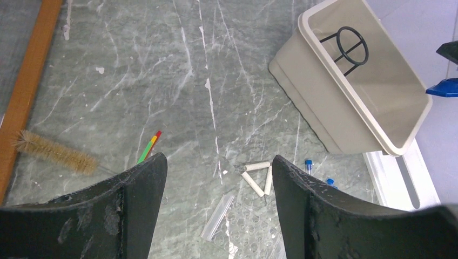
Hit the beige bin located at (x=364, y=109) sideways toward the farthest side edge of the frame. Which way is that, left or right?
left
In the camera view, is neither 'the gripper is right of the tan bristle brush located at (x=32, y=145)' nor 'the tan bristle brush located at (x=32, y=145) is left of the gripper' false?
yes
Moving sideways at a steady speed, the tan bristle brush located at (x=32, y=145) would exit the picture quickest by heading which way, right or left?
left
